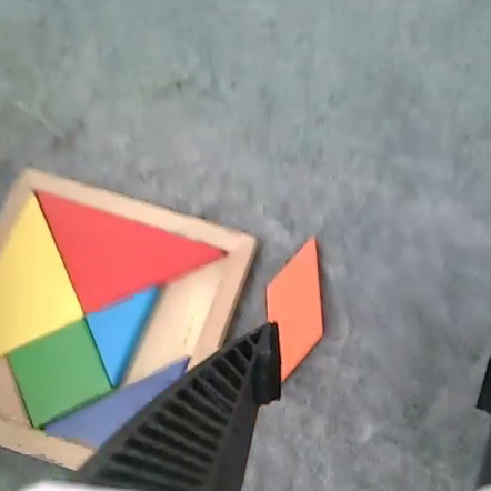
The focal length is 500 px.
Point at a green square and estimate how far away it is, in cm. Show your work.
Position in the image: (59, 372)
Edge pixels: (43, 337), (74, 408)
Size in the image = sqrt((74 - 43)**2 + (408 - 337)**2) = 77 px
Real size ~ 3.5 cm
Distance from the camera = focal length * real size / size in the image = 500 * 3.5 / 77 = 22.7 cm
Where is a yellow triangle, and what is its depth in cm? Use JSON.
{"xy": [27, 300], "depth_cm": 23.4}
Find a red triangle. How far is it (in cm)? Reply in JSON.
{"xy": [116, 256], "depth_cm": 24.1}
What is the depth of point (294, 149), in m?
0.269
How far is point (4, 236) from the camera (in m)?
0.244
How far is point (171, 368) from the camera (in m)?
0.232
